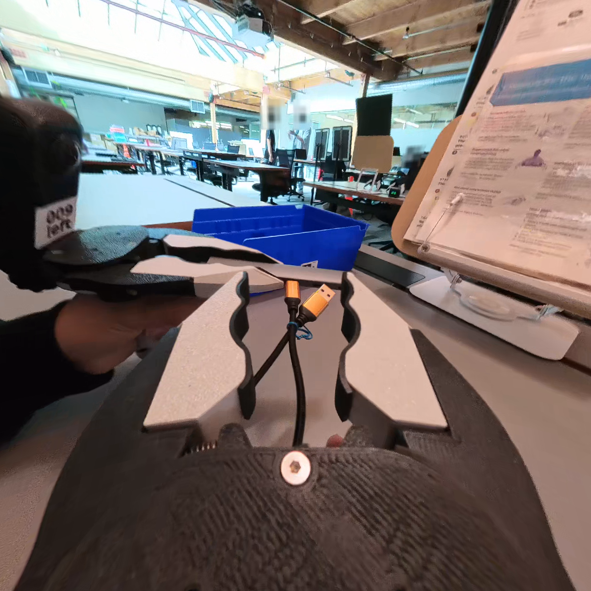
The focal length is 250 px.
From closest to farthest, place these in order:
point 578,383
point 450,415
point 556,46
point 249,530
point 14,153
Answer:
point 249,530 < point 450,415 < point 14,153 < point 578,383 < point 556,46

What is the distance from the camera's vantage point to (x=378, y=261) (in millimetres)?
613

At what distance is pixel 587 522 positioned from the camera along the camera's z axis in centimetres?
17.8

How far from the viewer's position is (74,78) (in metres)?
4.817

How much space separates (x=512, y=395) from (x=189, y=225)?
753 mm

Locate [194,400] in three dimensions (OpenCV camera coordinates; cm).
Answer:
(-2.7, 2.8, 6.6)

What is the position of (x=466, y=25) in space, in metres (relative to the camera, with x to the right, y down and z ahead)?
(3.327, -5.249, 4.824)

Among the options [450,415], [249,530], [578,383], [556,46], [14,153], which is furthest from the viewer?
[556,46]

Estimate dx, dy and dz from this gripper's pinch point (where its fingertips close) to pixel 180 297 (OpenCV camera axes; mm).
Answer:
(-85, 16, 29)

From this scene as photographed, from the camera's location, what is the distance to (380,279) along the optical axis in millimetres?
521

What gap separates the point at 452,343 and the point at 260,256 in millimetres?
304

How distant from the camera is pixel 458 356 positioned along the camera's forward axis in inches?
12.78

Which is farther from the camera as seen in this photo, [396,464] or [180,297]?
[180,297]

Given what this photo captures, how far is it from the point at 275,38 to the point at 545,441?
6.925 meters

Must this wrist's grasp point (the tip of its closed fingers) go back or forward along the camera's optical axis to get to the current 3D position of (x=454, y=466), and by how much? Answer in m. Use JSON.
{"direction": "back", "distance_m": 0.099}

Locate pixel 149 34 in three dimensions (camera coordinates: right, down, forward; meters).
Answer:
(-2.760, -4.936, 4.686)

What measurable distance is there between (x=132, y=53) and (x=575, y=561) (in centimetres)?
737.4

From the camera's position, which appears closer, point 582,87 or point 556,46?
point 582,87

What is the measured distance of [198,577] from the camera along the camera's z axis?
0.038 meters

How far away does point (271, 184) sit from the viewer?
365.7 centimetres

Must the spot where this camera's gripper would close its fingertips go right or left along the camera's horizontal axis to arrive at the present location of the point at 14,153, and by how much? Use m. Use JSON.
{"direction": "left", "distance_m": 0.147}

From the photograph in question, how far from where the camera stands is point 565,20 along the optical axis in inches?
13.18

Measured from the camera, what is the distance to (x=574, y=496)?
192 mm

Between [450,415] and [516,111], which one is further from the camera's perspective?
[516,111]

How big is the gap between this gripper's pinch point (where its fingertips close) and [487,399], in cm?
26.9

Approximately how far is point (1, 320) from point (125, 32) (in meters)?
7.091

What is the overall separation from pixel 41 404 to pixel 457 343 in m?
0.453
